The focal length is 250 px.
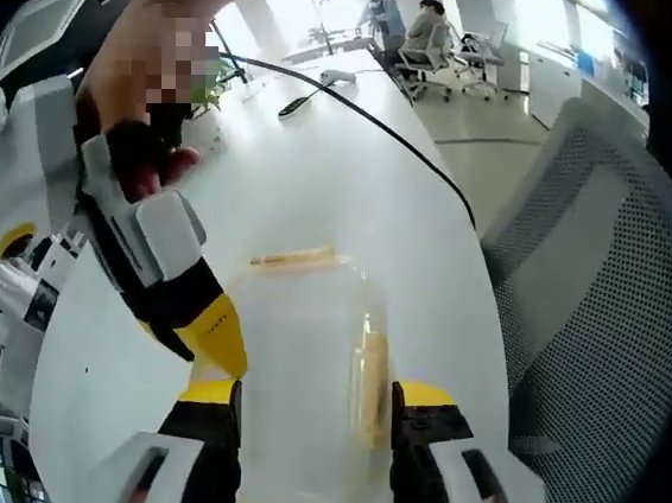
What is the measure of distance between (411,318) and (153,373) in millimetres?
302

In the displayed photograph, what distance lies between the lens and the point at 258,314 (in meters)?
0.240

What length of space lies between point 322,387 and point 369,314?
0.074 m

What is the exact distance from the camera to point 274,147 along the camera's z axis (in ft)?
1.563

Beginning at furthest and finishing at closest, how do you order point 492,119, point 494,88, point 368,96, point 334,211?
point 494,88
point 492,119
point 368,96
point 334,211

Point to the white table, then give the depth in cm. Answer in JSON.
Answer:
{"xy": [347, 174], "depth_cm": 34.6}

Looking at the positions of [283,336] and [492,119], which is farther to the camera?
[492,119]

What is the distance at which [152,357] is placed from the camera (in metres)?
0.237

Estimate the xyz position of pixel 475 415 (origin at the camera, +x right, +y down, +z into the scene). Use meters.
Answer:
(0.107, 0.119, 0.136)

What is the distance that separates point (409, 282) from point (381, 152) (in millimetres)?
232

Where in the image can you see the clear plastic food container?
(306, 383)

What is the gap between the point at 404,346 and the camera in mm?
187

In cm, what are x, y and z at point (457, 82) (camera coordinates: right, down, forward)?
(178.1, -244.8, 269.6)

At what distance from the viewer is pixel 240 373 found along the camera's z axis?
0.113 metres

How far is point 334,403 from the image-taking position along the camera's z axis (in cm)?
17.1

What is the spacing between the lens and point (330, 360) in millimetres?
195

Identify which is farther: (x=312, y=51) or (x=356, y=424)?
(x=312, y=51)

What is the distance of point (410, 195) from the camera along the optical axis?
0.952ft

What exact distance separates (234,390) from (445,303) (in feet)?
0.583
